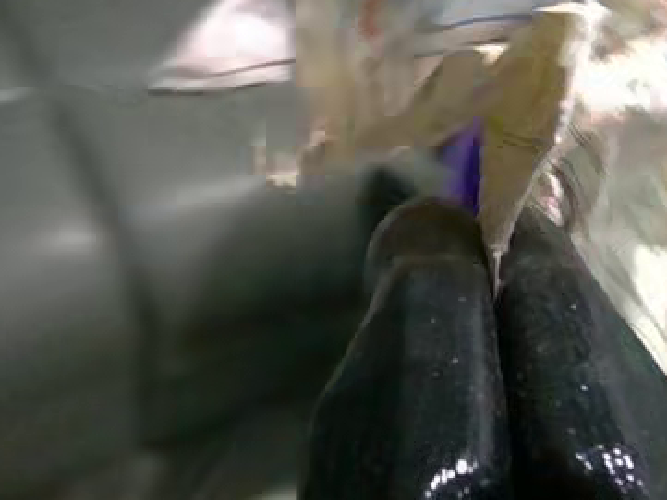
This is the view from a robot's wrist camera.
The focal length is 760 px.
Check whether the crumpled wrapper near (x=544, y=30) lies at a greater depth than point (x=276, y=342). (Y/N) N
